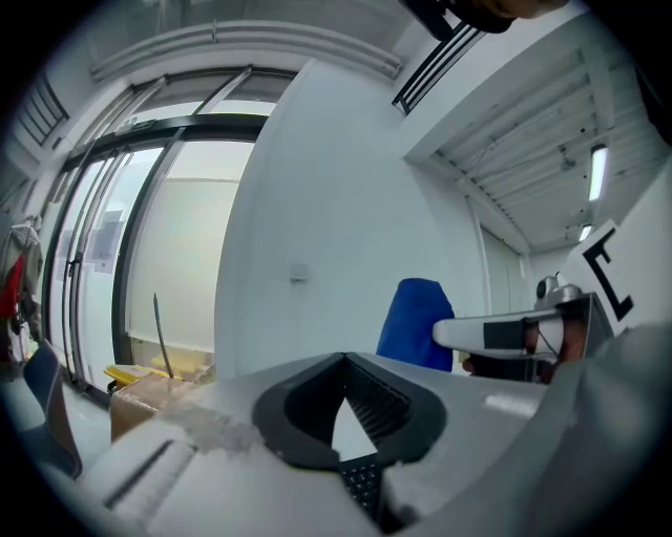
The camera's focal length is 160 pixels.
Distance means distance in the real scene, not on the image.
* **spatial distance the point at (362, 222) to the point at (339, 301):** 0.48 m
* **nearer to lens (the point at (373, 286) / the point at (408, 165)):** The point at (373, 286)
* **camera depth of the point at (339, 301):** 0.78 m
* **the point at (362, 222) vs the point at (239, 193) farther:** The point at (362, 222)
* **the point at (309, 230) or the point at (287, 339) farther away:** The point at (309, 230)
